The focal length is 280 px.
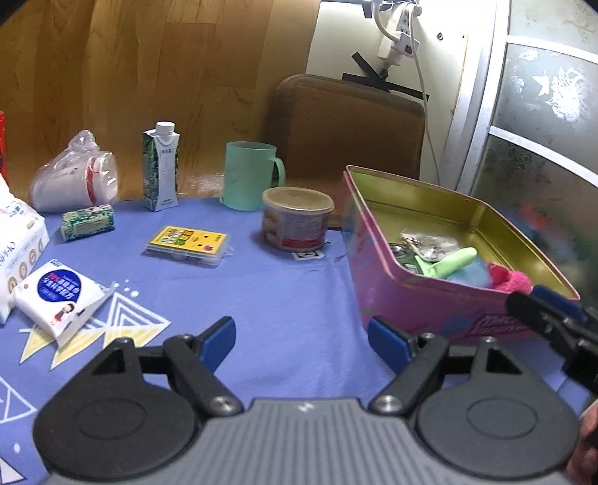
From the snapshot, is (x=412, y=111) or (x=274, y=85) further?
(x=412, y=111)

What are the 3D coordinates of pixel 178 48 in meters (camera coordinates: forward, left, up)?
(0.327, 0.209, 0.338)

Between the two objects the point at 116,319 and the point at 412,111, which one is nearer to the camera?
the point at 116,319

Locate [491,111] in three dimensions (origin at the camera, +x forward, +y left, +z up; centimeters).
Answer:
(50.6, -45.3, 35.2)

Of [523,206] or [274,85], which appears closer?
[274,85]

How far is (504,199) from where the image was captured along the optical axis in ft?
1.738

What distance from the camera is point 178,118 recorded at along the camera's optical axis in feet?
1.303

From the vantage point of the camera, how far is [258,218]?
377 mm

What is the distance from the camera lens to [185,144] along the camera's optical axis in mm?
426

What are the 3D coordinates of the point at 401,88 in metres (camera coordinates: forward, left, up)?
(0.495, -0.203, 0.356)

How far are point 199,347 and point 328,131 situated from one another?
18.29 inches

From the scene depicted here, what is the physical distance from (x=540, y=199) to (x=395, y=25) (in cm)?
46.5

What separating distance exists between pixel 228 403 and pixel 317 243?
0.870ft

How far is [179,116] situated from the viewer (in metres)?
0.397

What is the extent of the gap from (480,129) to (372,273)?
59.5 centimetres

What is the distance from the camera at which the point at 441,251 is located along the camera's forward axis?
13.77 inches

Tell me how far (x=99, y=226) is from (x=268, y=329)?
250 mm

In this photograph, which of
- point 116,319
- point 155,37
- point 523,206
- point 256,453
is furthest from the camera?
point 523,206

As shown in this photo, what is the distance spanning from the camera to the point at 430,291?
0.190m

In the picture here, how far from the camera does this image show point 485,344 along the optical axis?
8.1 cm

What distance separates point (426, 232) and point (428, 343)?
0.376 metres

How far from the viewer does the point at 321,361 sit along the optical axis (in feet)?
0.630

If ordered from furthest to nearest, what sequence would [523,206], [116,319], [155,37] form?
[523,206] > [155,37] > [116,319]
